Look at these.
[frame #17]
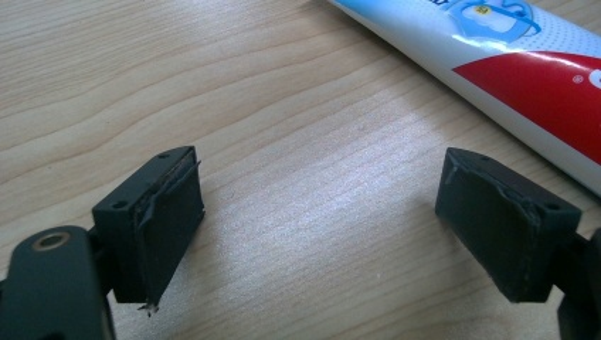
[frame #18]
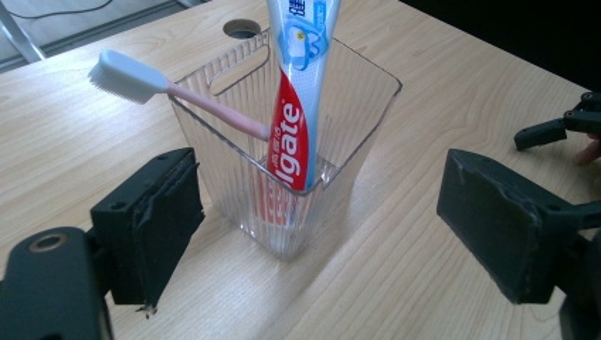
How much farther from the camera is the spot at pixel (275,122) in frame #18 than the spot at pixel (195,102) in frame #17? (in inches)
2.6 inches
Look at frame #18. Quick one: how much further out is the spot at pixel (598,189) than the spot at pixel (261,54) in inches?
3.4 inches
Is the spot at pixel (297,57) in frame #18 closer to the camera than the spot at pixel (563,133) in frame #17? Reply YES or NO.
NO
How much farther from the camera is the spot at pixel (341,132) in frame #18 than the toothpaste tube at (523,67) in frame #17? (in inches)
5.9 inches
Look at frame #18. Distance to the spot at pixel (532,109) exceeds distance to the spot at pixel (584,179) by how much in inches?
2.2 inches
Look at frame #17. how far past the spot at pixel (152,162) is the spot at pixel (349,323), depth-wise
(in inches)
0.9 inches
